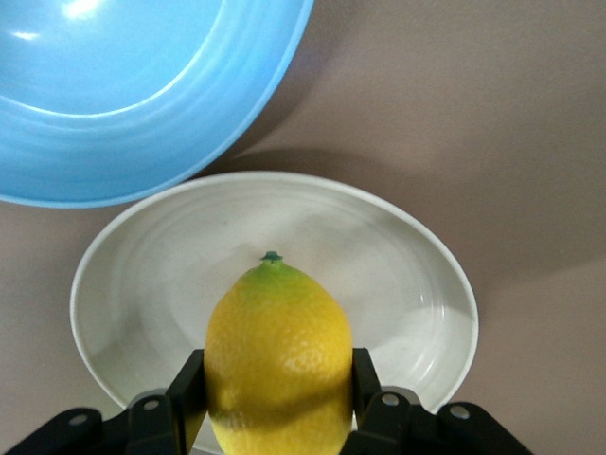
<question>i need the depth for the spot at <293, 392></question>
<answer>I'd estimate 124 mm.</answer>
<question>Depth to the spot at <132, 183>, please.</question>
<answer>131 mm.</answer>
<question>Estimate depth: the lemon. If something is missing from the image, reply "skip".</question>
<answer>About 127 mm.</answer>
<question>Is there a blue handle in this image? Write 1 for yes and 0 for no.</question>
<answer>0</answer>
